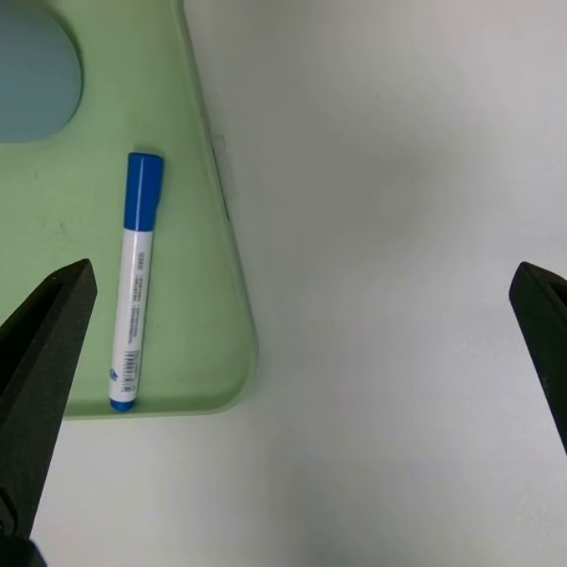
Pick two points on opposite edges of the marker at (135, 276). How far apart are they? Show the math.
True size ≈ 14.4 cm
Edges: (124, 411), (146, 154)
Apparent size = √((146 − 124)² + (411 − 154)²) = 258 px
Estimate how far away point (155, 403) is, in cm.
31.8
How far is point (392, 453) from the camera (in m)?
0.272
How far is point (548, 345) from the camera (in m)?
0.102
